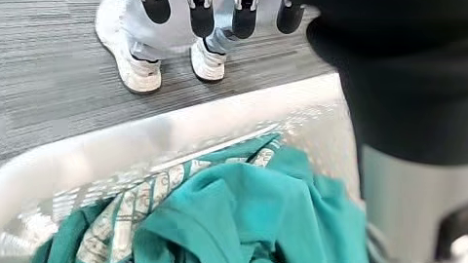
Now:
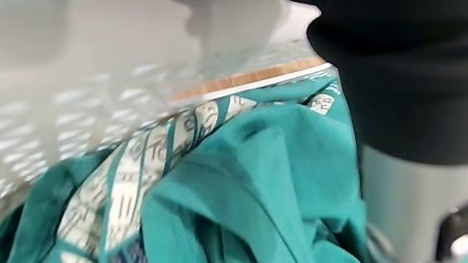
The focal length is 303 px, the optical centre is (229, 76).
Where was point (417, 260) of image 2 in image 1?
on the gripper
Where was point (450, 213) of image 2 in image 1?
on the gripper
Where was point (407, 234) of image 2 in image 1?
on the gripper
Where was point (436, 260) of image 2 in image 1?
on the gripper
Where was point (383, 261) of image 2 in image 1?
on the gripper
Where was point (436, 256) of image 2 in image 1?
on the gripper
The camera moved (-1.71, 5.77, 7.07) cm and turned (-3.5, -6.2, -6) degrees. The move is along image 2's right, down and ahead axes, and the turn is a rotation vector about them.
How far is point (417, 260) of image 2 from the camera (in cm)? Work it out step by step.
In image 1: it moves with the camera, so can't triangulate
Estimated depth ≈ 6.8 cm
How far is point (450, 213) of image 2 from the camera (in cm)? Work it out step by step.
In image 1: it moves with the camera, so can't triangulate
Estimated depth ≈ 5.9 cm
